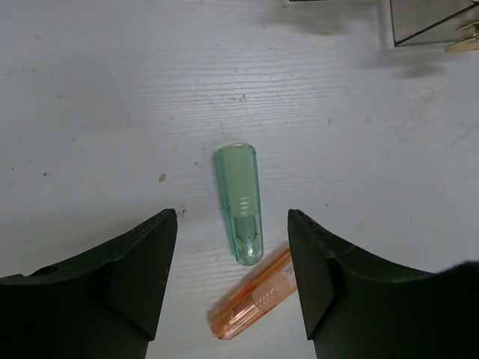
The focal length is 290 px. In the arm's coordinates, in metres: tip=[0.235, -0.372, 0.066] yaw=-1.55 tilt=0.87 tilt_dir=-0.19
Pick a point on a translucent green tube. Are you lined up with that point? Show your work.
Translucent green tube: pixel (235, 158)
Going straight down, the gripper lands at: (214, 203)
Gap right in the picture: about 0.013 m
Gap up in the picture: about 0.031 m
Picture right, in the arm's axes = (cos(yaw), sin(yaw)) = (cos(-1.55), sin(-1.55)) = (0.021, -1.000)
Picture up, in the arm's axes = (-sin(yaw), cos(yaw)) = (1.000, 0.021)
Move = gap right * picture right + gap up * picture up = 0.013 * (0.021, -1.000) + 0.031 * (1.000, 0.021) = (0.031, -0.012) m
Target = tip + move = (0.235, -0.372) + (0.031, -0.012) = (0.266, -0.384) m
Distance to move = sqrt(0.031^2 + (-0.012)^2) = 0.033 m
Lined up (within 0.02 m)? 0.033 >= 0.02, so no
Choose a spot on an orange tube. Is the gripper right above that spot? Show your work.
Orange tube: pixel (275, 283)
Going straight down, the gripper lands at: (214, 203)
Gap right in the picture: about 0.041 m
Gap up in the picture: about -0.057 m
Picture right, in the arm's axes = (cos(yaw), sin(yaw)) = (cos(-1.55), sin(-1.55)) = (0.021, -1.000)
Picture up, in the arm's axes = (-sin(yaw), cos(yaw)) = (1.000, 0.021)
Move = gap right * picture right + gap up * picture up = 0.041 * (0.021, -1.000) + (-0.057) * (1.000, 0.021) = (-0.056, -0.042) m
Target = tip + move = (0.235, -0.372) + (-0.056, -0.042) = (0.179, -0.414) m
Distance to move = sqrt((-0.056)^2 + (-0.042)^2) = 0.070 m
Lined up (within 0.02 m)? 0.070 >= 0.02, so no
